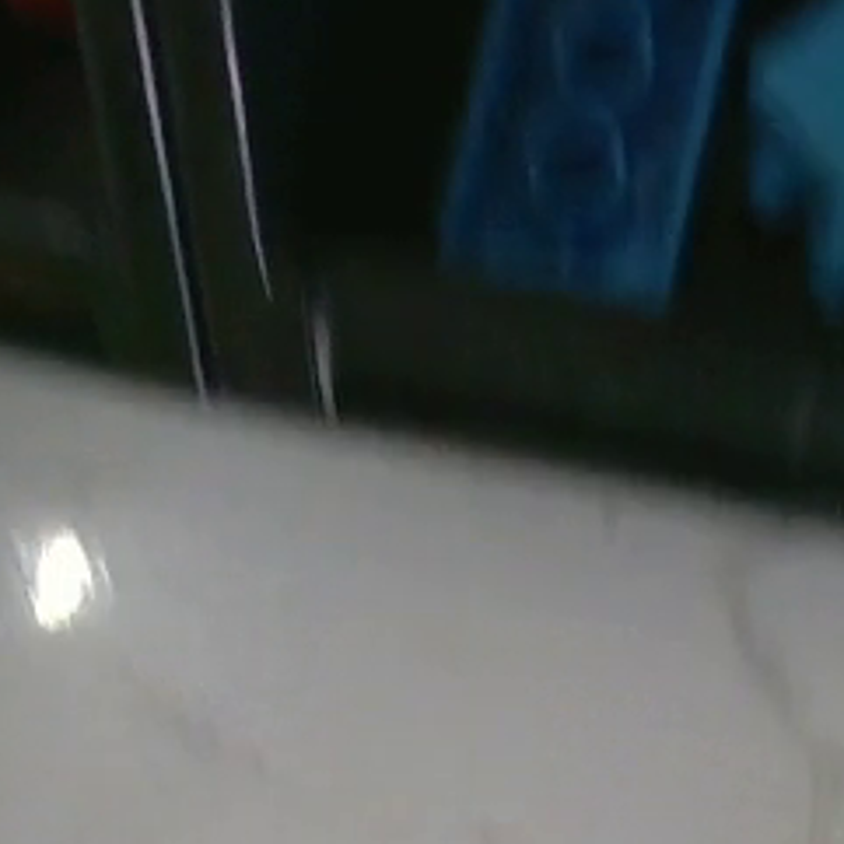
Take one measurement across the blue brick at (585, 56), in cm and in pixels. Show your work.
Physical size ≈ 3.1 cm
Endpoints: (483, 33), (715, 87)
Size in pixels = sqrt((715 - 483)^2 + (87 - 33)^2) = 238 px
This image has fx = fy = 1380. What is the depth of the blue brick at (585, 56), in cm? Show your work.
Depth = focal length * physical size / size in pixels = 1380 * 3.1 / 238 = 18.0 cm
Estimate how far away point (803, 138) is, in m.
0.165
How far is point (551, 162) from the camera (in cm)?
18.4
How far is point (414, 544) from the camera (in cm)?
21.1
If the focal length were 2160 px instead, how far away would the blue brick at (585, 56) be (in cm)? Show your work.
Depth = focal length * physical size / size in pixels = 2160 * 3.1 / 238 = 28.1 cm
